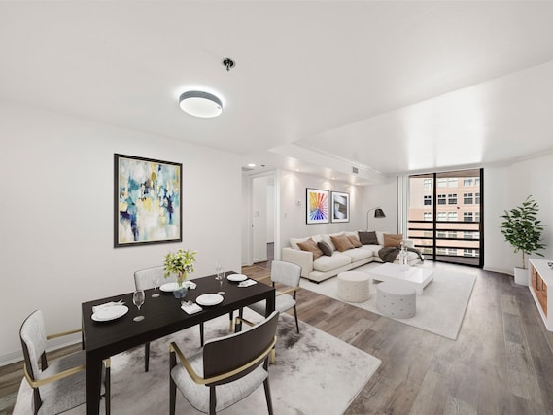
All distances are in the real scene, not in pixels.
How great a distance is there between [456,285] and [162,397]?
5.15 metres

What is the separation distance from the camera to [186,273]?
190 centimetres

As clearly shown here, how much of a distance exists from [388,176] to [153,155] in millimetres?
6974

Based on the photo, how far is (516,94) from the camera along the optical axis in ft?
7.76

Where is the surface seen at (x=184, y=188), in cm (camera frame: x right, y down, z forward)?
(-136, -28, 323)

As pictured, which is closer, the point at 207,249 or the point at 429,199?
the point at 207,249

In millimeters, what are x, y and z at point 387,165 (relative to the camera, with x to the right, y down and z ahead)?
(2869, -1091, 6006)

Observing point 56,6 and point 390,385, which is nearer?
point 56,6

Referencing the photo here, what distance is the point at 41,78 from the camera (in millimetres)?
1698

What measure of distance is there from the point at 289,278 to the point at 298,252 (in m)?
1.94

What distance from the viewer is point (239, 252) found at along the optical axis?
399cm

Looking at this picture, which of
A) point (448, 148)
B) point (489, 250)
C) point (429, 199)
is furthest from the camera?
point (429, 199)

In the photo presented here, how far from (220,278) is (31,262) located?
1.86 m

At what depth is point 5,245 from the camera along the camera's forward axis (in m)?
2.00

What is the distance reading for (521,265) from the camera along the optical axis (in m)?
5.10

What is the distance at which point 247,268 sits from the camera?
17.9ft

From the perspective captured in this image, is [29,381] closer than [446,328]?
Yes

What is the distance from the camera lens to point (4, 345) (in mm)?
2011

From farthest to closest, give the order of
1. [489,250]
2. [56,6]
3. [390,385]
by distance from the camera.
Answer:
1. [489,250]
2. [390,385]
3. [56,6]

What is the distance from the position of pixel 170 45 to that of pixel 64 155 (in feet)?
6.16

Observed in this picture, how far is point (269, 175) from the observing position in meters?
5.31

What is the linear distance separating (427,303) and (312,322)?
1.97m

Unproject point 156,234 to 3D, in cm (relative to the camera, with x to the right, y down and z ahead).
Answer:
(-160, 36, 293)
